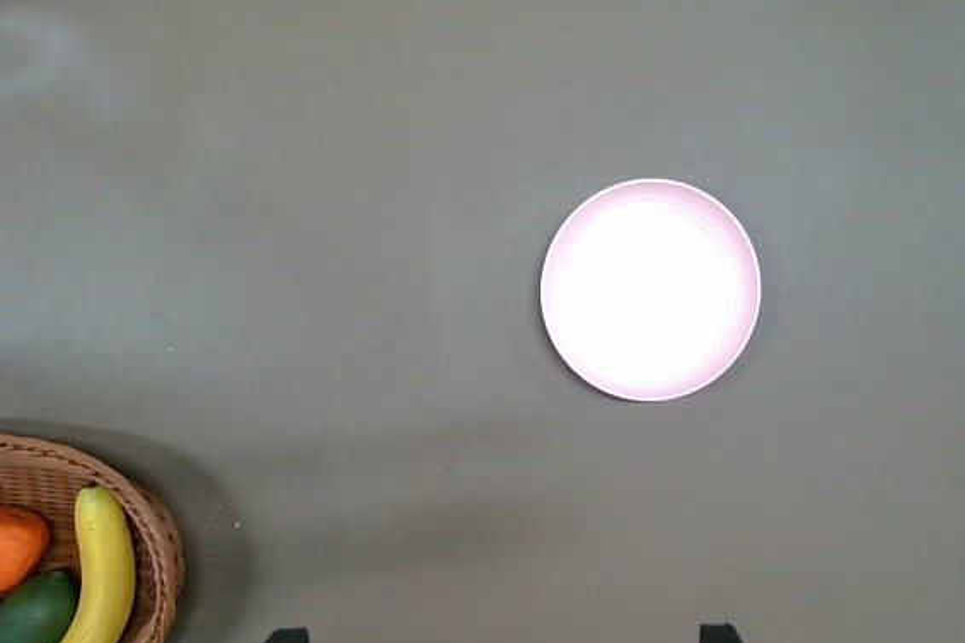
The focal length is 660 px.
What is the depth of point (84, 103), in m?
0.60
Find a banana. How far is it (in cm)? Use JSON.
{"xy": [108, 563], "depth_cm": 58.7}
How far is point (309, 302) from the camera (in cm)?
61.6
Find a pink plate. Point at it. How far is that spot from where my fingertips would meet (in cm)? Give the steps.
Where the fingertips would meet: pixel (506, 637), depth ≈ 16.4 cm
Pink plate: pixel (650, 273), depth ≈ 60.1 cm
Ahead = object depth − fingertip depth = 60.1 − 16.4 = 43.7 cm
Right of the fingertips ≈ 10.2 cm
Down from the fingertips ≈ -17.2 cm
Total distance = √(ahead² + right² + down²) = √(43.7² + 10.2² + (-17.2)²) = 48.1 cm
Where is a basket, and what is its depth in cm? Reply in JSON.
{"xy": [43, 475], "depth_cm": 61.4}
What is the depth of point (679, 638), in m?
0.65
